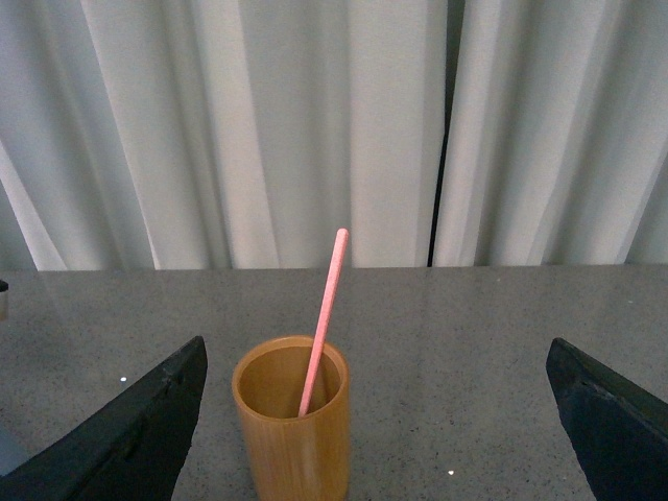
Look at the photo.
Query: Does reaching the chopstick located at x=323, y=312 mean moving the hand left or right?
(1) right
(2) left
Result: (2) left
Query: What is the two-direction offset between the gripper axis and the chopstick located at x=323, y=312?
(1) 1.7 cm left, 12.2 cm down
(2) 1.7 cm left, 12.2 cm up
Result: (1) 1.7 cm left, 12.2 cm down
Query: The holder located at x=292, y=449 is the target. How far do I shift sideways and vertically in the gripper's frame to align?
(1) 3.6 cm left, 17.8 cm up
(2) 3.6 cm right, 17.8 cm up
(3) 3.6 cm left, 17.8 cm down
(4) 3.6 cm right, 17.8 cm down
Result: (3) 3.6 cm left, 17.8 cm down
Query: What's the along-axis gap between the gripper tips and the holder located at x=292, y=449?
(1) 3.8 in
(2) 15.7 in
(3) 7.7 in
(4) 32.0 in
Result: (1) 3.8 in
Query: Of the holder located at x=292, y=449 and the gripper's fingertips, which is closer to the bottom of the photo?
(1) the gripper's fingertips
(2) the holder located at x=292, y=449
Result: (2) the holder located at x=292, y=449
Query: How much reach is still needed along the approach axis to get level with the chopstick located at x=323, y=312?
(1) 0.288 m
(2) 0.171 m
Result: (2) 0.171 m
